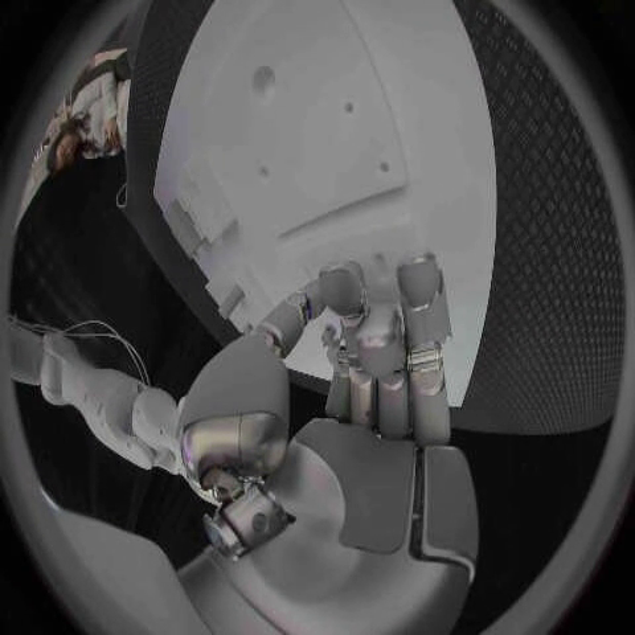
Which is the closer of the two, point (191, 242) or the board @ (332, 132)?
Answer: Closer: the board @ (332, 132)
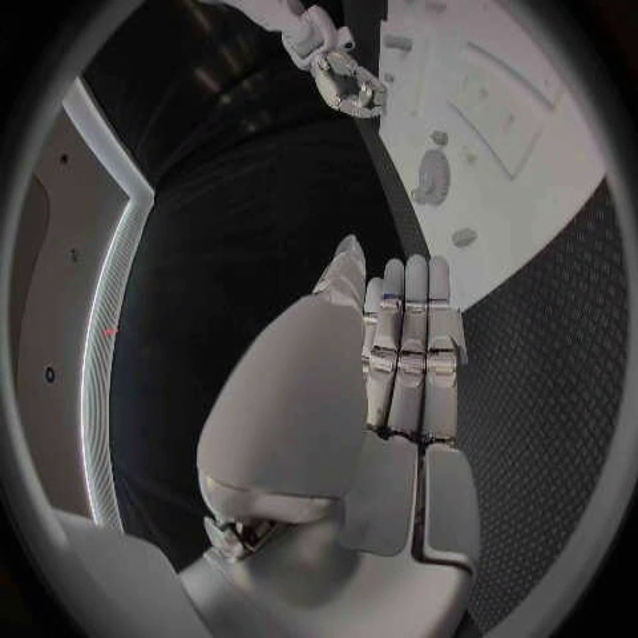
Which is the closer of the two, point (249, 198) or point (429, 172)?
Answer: Closer: point (429, 172)
